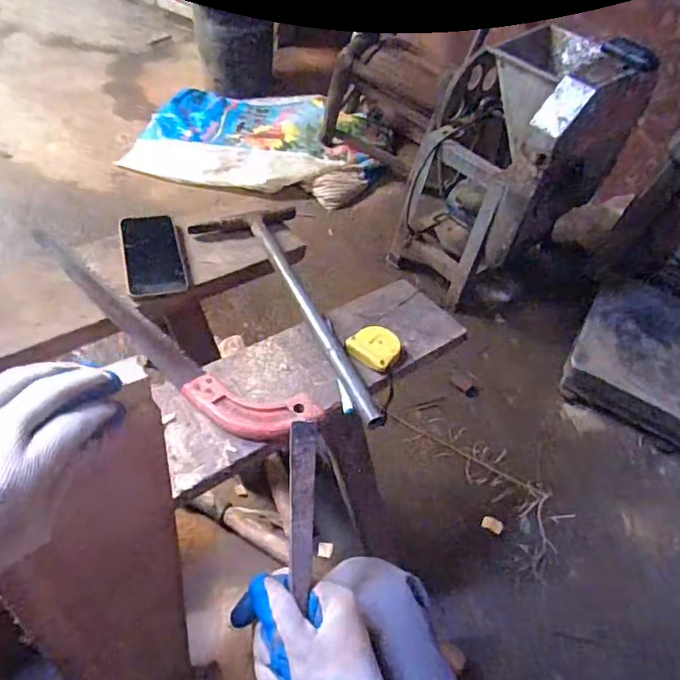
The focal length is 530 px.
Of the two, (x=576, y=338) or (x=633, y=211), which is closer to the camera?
(x=576, y=338)

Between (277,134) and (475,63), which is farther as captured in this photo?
(277,134)

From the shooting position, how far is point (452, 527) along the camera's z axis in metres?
1.070

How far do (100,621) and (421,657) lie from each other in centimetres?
57.3

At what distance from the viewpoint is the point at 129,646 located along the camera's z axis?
2.548ft

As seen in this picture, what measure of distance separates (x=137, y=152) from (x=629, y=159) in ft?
5.005

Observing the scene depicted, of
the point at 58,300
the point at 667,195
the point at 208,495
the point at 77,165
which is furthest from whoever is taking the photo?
the point at 77,165

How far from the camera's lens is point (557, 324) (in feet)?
4.246

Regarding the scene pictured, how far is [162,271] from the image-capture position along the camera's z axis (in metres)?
0.706

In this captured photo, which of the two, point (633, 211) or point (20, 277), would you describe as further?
point (633, 211)

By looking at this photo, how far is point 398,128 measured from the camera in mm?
1937

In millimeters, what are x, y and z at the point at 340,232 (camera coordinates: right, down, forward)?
(1, -331, 1635)

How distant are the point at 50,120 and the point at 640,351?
202.1 cm

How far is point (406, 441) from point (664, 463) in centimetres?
56.7

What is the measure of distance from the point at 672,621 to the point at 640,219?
3.310 ft

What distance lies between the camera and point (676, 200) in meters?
1.421

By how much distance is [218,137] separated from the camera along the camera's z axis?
1.771 metres

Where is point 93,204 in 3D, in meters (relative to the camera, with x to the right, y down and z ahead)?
(-0.753, -0.413, 1.625)

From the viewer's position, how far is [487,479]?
3.529 feet

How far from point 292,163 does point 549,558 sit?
51.21 inches

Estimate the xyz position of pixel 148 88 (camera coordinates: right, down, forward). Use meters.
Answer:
(-0.757, -0.998, 2.106)

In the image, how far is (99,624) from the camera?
0.768 m

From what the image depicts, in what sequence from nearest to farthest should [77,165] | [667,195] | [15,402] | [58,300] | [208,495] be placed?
[15,402] < [58,300] < [208,495] < [667,195] < [77,165]
